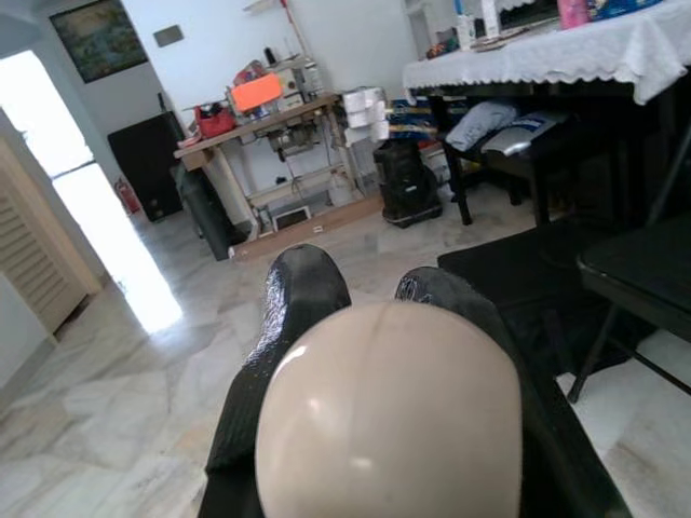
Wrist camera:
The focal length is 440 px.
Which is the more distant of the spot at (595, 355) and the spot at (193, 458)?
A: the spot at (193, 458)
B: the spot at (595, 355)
A
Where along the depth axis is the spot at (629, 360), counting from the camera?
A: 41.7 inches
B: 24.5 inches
A
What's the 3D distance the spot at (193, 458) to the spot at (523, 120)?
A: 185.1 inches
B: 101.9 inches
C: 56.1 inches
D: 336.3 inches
C
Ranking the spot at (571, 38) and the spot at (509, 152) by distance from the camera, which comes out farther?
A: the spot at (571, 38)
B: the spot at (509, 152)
B
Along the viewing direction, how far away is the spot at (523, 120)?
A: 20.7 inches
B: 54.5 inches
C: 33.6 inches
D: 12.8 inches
B
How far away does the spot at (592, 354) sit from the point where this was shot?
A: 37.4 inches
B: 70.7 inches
A
